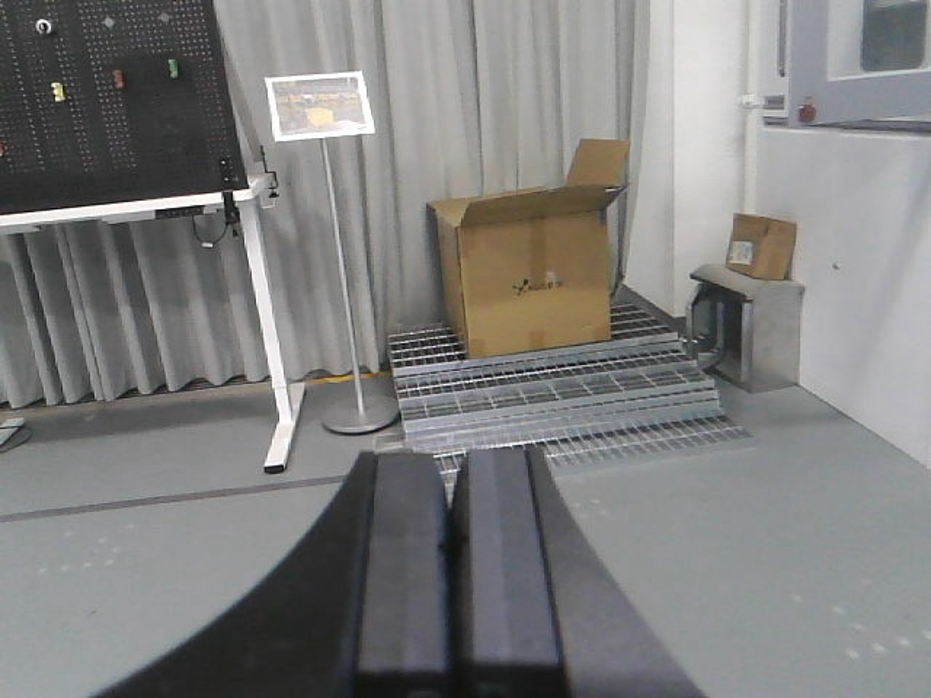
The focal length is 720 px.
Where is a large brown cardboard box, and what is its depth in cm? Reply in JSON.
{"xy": [761, 247], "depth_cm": 238.2}
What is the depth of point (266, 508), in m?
1.981
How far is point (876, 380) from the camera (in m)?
2.082
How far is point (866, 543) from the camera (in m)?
1.639
